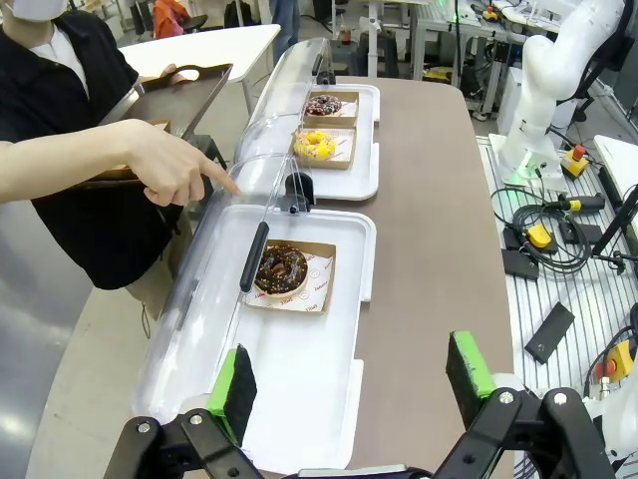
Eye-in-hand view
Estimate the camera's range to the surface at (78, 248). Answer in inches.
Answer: Around 26.5 inches.
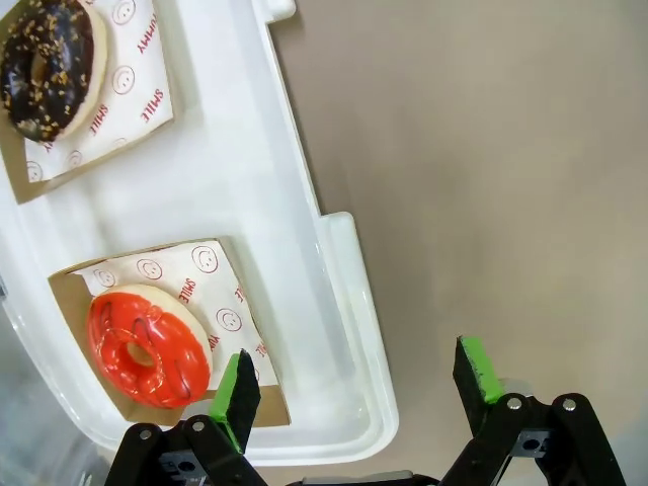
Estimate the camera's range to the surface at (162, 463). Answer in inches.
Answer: Around 3.6 inches.
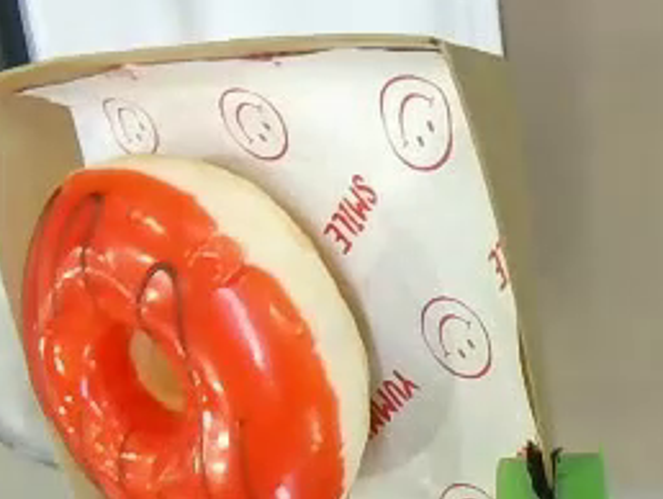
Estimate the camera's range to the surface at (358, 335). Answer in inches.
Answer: Around 7.1 inches.
